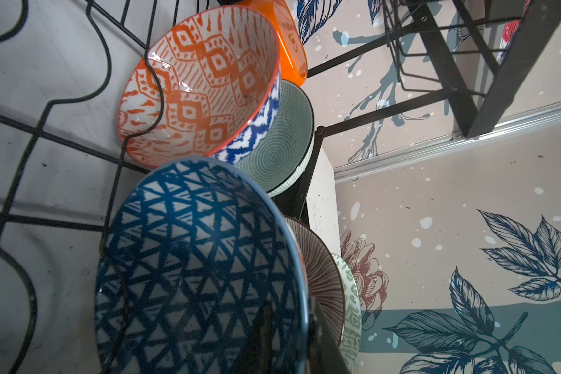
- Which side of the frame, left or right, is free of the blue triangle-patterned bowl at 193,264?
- right
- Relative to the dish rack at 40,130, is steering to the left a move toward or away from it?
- toward
